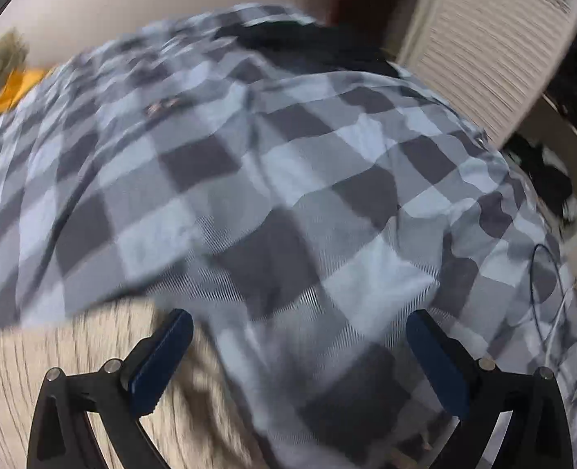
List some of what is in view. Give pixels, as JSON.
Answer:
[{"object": "cloth", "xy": [74, 370]}]

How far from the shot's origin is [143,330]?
0.549ft

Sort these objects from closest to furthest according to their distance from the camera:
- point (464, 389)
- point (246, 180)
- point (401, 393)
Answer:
point (464, 389), point (401, 393), point (246, 180)

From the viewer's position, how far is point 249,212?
24.0 cm

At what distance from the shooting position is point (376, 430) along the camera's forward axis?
155 millimetres

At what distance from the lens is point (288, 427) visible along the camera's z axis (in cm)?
15.4

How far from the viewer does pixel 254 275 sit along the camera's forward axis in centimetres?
21.2

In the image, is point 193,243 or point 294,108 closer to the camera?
point 193,243

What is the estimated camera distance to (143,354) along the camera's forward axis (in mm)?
72

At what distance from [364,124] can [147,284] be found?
0.342 m

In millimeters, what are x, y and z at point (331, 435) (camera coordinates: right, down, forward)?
(32, 161, 153)

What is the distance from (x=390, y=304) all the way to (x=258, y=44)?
529 millimetres

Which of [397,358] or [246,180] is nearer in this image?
[397,358]

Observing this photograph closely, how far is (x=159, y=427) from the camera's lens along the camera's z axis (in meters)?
0.134

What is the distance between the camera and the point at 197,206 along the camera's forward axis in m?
0.241

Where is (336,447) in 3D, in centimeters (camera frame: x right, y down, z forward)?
(3.7, 17.3, 14.7)

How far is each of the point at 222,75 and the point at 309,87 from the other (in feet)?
0.489

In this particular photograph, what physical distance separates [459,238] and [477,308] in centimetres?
9.0
